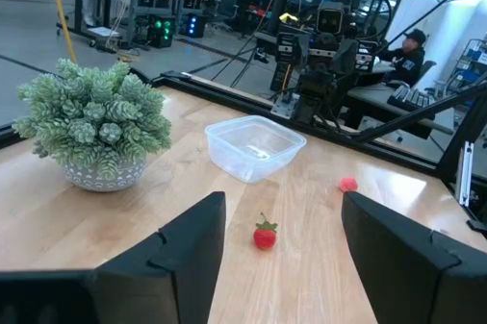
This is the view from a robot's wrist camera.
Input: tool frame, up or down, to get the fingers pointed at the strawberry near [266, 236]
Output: down
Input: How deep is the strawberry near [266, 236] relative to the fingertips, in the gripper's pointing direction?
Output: 21.2 cm
